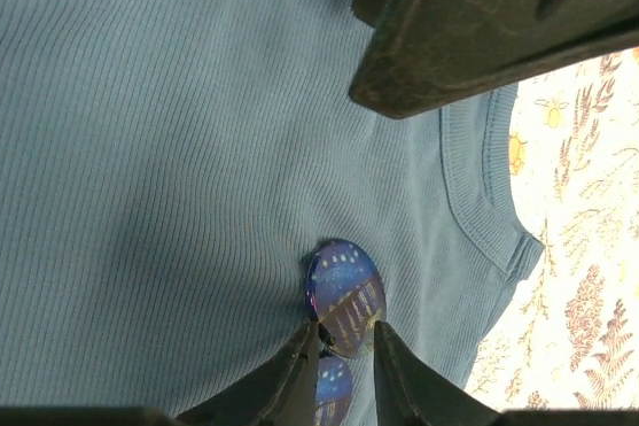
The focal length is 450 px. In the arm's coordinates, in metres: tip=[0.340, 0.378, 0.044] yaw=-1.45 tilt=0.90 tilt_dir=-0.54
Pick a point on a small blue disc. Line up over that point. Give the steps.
Small blue disc: at (344, 291)
Spot straight below the gripper: (327, 324)
Error right in the image ≈ 0.009 m
Error up in the image ≈ 0.010 m
Image right, in the arm's axes = (cos(yaw), sin(yaw)) = (cos(-1.45), sin(-1.45)) = (0.121, -0.993)
Image up, in the arm's axes = (-sin(yaw), cos(yaw)) = (0.993, 0.121)
Move = error right × image right + error up × image up = 0.009 × (0.121, -0.993) + 0.010 × (0.993, 0.121) = (0.011, -0.008) m
Goal = tip + move = (0.340, 0.378) + (0.011, -0.008) = (0.351, 0.370) m
Length of the move = √(0.011² + (-0.008)²) = 0.014 m
Lined up already (within 0.02 m)? 0.014 < 0.02, so yes
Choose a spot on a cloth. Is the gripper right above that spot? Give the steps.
Cloth: at (177, 142)
Spot straight below the gripper: (327, 324)
Error right in the image ≈ -0.042 m
Error up in the image ≈ 0.060 m
Image right, in the arm's axes = (cos(yaw), sin(yaw)) = (cos(-1.45), sin(-1.45)) = (0.121, -0.993)
Image up, in the arm's axes = (-sin(yaw), cos(yaw)) = (0.993, 0.121)
Move = error right × image right + error up × image up = -0.042 × (0.121, -0.993) + 0.060 × (0.993, 0.121) = (0.054, 0.049) m
Goal = tip + move = (0.340, 0.378) + (0.054, 0.049) = (0.394, 0.427) m
Length of the move = √(0.054² + 0.049²) = 0.073 m
Lined up (within 0.02 m)? 0.073 ≥ 0.02, so no
